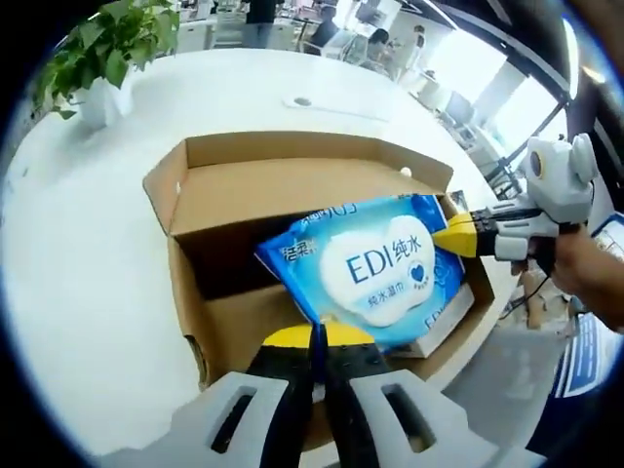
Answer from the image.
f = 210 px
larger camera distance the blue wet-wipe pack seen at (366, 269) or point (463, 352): point (463, 352)
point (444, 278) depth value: 16.5 centimetres
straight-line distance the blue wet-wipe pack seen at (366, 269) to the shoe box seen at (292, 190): 9.2 centimetres
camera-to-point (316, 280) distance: 12.3 centimetres
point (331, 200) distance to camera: 16.6 centimetres
